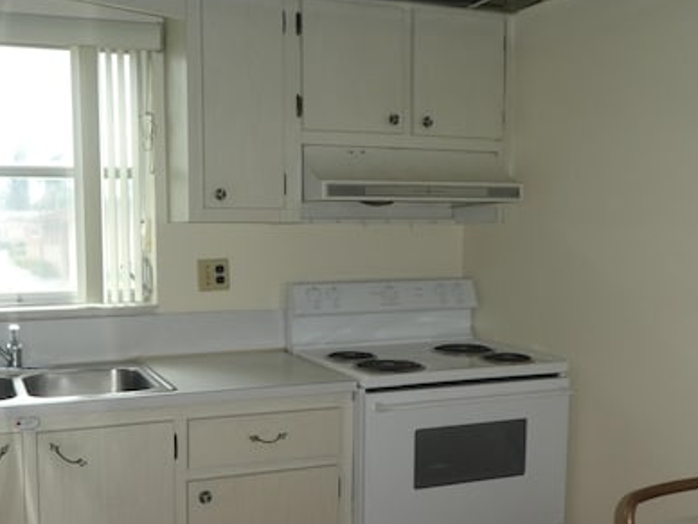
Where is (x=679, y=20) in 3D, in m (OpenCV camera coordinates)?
(0.93, -0.68, 2.48)

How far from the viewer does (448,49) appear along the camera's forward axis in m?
3.03

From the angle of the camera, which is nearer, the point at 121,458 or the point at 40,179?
the point at 121,458

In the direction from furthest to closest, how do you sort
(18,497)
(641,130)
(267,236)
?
1. (267,236)
2. (641,130)
3. (18,497)

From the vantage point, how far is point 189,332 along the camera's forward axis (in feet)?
9.62

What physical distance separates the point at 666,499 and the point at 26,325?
208 cm

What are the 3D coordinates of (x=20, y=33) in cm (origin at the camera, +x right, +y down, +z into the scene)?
(-107, -75, 265)

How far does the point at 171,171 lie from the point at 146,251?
0.30m

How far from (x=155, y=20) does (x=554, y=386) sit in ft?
6.02

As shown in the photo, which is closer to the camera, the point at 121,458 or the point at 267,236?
the point at 121,458

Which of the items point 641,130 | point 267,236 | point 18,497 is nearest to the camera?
point 18,497

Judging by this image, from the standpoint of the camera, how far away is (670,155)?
8.22ft

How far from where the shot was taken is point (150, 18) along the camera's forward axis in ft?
9.19

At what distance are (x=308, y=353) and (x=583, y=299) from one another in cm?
97

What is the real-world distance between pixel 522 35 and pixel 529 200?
606 mm

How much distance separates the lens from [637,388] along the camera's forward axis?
2.60m

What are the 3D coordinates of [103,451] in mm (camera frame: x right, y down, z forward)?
(-688, 528, 2206)

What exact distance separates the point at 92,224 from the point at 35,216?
0.20 m

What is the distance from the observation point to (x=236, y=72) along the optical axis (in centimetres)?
270

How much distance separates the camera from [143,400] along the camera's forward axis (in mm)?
2236

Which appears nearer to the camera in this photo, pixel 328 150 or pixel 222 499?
pixel 222 499

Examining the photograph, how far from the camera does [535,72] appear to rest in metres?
3.05

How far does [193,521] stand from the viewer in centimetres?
232
